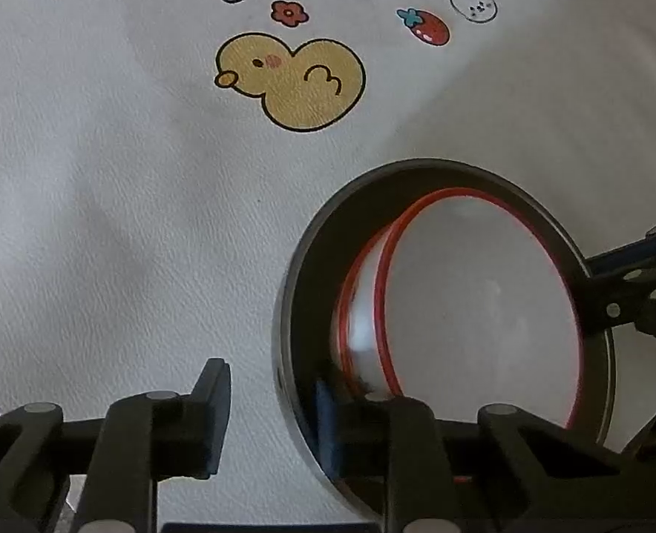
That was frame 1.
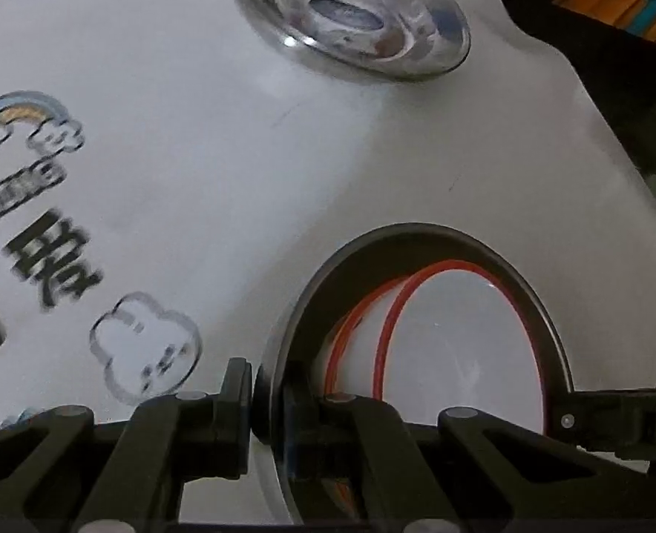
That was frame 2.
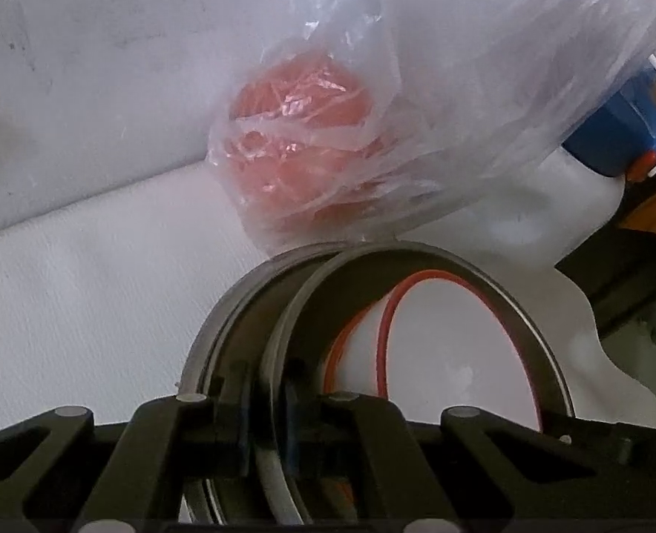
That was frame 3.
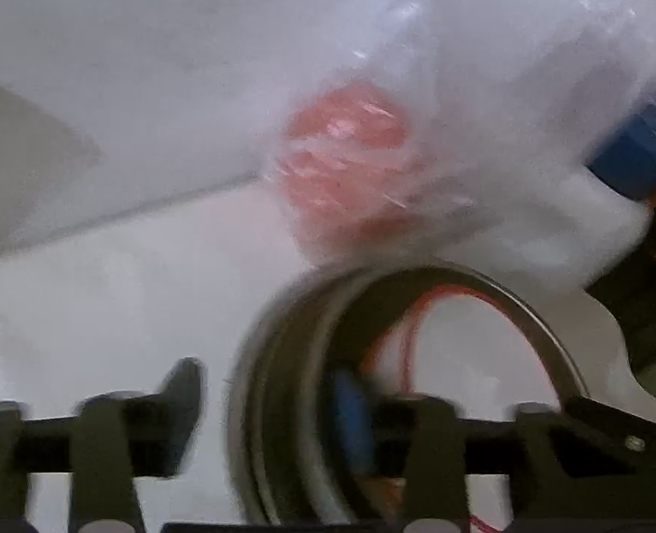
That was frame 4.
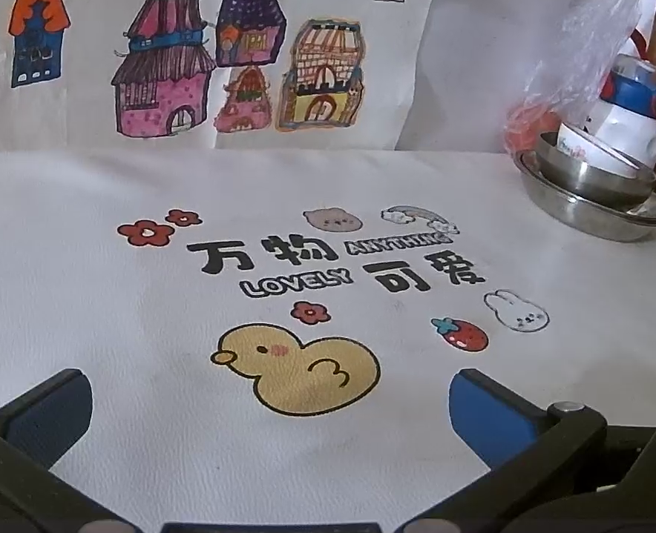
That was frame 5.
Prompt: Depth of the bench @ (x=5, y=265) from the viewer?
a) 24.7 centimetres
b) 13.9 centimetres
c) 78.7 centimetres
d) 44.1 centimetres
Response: a) 24.7 centimetres

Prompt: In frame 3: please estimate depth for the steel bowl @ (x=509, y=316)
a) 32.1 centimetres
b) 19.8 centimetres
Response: b) 19.8 centimetres

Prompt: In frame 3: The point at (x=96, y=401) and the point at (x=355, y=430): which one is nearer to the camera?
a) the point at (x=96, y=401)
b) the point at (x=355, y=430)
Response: b) the point at (x=355, y=430)

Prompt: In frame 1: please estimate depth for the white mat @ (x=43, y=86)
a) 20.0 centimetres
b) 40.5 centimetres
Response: a) 20.0 centimetres

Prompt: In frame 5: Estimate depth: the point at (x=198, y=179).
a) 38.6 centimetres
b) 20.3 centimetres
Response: a) 38.6 centimetres

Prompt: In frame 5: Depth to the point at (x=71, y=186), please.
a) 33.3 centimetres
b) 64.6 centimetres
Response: a) 33.3 centimetres

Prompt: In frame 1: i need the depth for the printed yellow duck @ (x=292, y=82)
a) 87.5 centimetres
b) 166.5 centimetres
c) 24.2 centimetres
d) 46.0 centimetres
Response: c) 24.2 centimetres

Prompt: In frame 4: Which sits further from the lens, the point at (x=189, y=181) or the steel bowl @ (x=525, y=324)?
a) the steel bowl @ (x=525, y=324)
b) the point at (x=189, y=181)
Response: b) the point at (x=189, y=181)

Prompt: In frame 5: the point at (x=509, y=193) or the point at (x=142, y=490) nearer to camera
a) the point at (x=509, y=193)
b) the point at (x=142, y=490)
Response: b) the point at (x=142, y=490)

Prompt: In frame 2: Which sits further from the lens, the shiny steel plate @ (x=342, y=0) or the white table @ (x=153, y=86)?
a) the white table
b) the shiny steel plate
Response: b) the shiny steel plate

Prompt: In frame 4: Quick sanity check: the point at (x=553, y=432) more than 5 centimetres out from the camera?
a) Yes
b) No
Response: a) Yes

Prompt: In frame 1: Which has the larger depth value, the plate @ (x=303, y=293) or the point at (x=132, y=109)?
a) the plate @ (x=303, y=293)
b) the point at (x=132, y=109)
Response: b) the point at (x=132, y=109)

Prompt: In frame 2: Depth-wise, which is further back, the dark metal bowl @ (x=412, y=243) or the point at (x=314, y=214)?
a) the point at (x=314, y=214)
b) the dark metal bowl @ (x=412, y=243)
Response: a) the point at (x=314, y=214)

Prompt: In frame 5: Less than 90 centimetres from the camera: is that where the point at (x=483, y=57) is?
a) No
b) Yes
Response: b) Yes

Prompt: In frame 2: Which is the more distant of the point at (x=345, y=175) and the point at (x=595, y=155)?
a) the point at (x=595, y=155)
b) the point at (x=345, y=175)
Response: a) the point at (x=595, y=155)

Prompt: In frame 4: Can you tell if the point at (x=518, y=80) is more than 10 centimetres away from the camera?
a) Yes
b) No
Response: a) Yes

